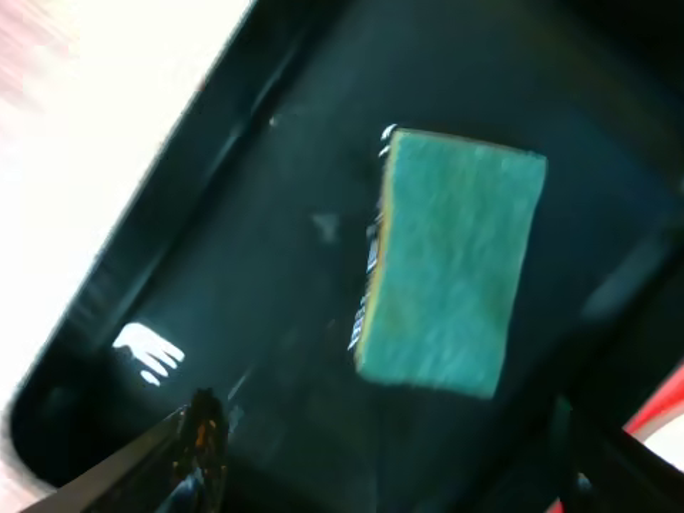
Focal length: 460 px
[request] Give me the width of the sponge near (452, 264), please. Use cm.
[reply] 5.3 centimeters
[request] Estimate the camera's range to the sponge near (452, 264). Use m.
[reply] 0.162 meters
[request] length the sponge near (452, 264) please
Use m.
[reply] 0.090 meters
